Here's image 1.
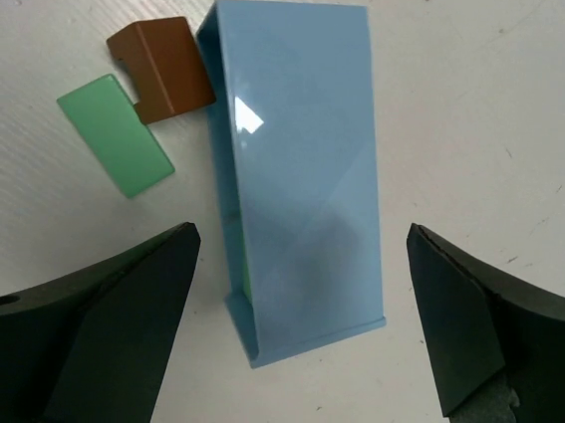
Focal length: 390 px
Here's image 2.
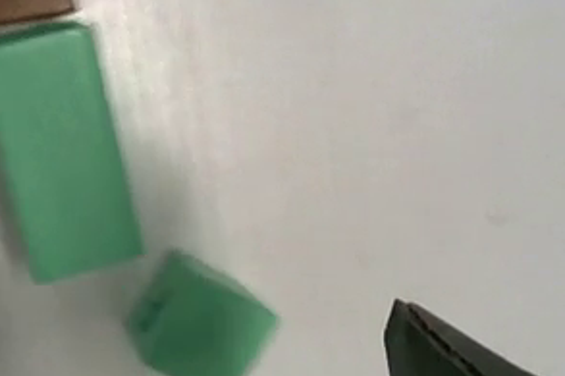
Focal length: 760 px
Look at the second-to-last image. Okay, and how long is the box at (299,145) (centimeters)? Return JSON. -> {"result_cm": 16.4}
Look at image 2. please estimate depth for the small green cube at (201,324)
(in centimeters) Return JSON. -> {"result_cm": 20.6}
